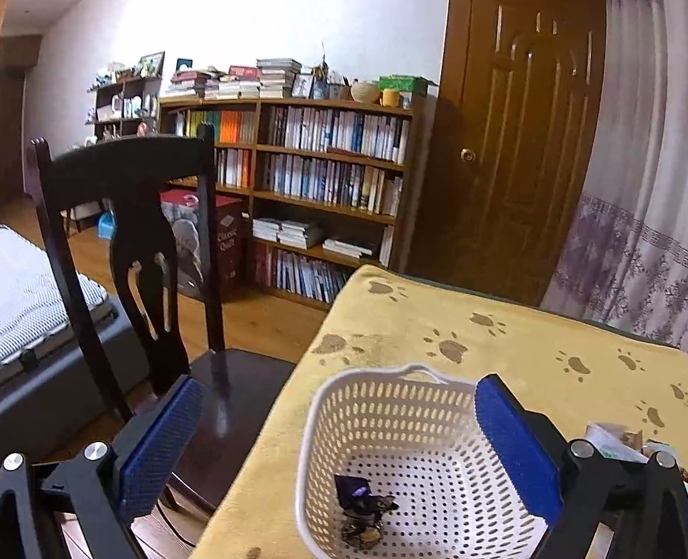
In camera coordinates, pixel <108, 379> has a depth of 48.0 centimetres.
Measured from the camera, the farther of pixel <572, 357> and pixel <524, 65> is pixel <524, 65>.
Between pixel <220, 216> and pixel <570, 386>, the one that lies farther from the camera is pixel <220, 216>.
